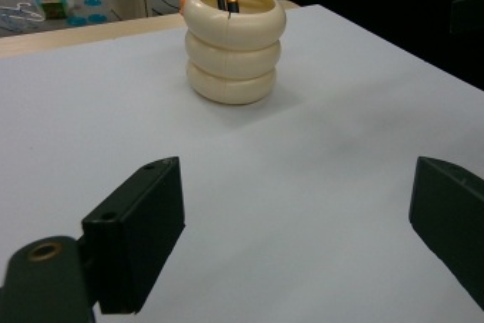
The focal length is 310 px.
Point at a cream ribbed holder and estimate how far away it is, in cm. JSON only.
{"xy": [232, 40], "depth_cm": 28.6}
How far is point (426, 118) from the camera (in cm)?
38.5
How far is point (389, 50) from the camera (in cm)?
51.4
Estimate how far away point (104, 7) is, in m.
2.049
